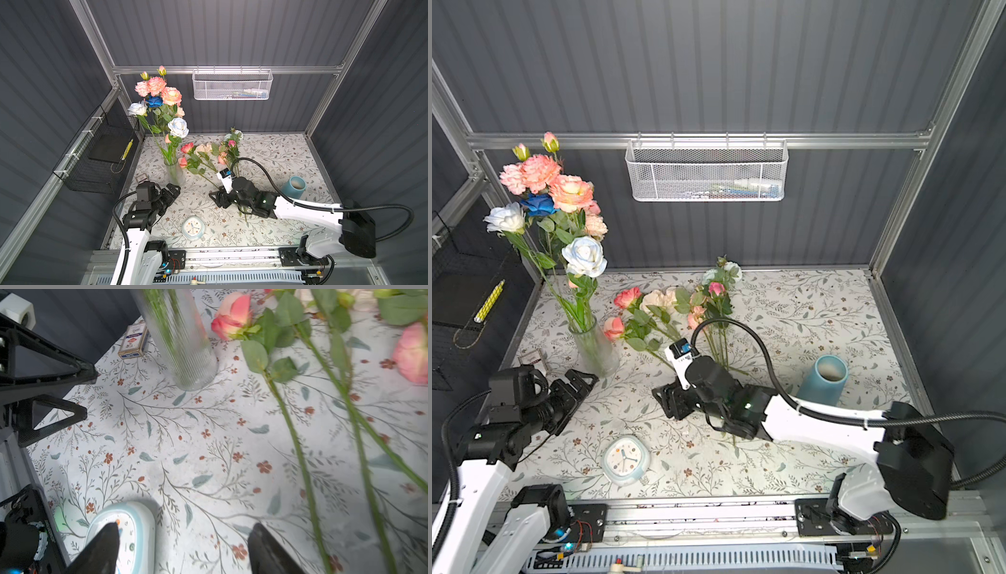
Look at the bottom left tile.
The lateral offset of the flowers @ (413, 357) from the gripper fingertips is 0.259m right.
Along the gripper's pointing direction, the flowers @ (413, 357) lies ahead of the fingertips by 0.167m.
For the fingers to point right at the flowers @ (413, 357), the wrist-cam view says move up.
